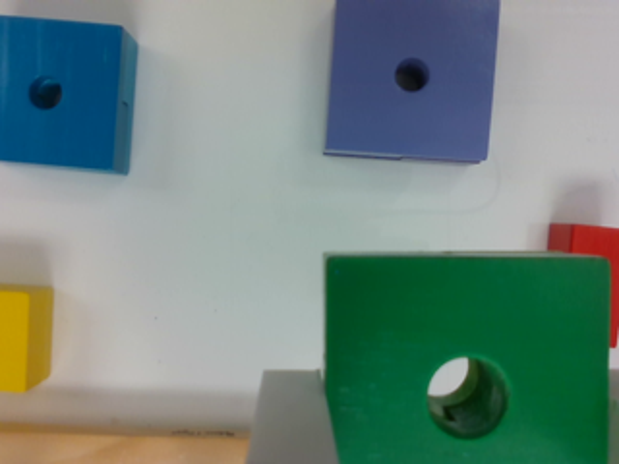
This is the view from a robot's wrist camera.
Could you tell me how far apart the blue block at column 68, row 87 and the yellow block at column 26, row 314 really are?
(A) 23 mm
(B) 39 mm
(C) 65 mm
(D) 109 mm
D
